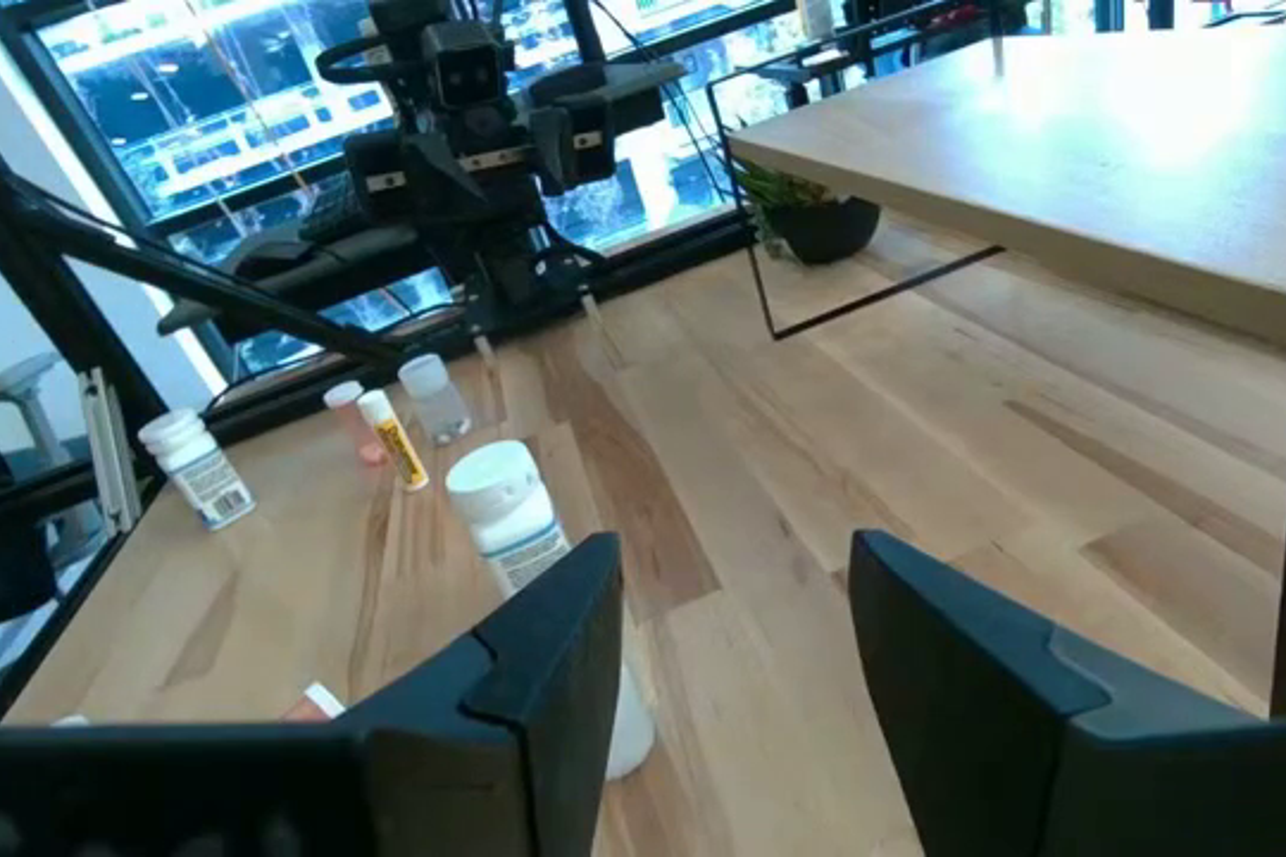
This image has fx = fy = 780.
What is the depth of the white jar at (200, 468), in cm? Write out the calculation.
Physical span ≈ 8.9 cm
Edge pixels: (161, 416), (236, 517)
Span in pixels = √((236 - 161)² + (517 - 416)²) = 126 px
Depth = focal length · physical span / span in pixels = 780 · 8.9 / 126 = 55.1 cm
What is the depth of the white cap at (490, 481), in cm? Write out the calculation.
Physical span ≈ 4.1 cm
Edge pixels: (450, 502), (535, 459)
Span in pixels = √((535 - 450)² + (502 - 459)²) = 95 px
Depth = focal length · physical span / span in pixels = 780 · 4.1 / 95 = 33.7 cm
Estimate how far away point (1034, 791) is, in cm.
6.2
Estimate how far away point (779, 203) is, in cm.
67.2
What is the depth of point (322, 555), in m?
0.488
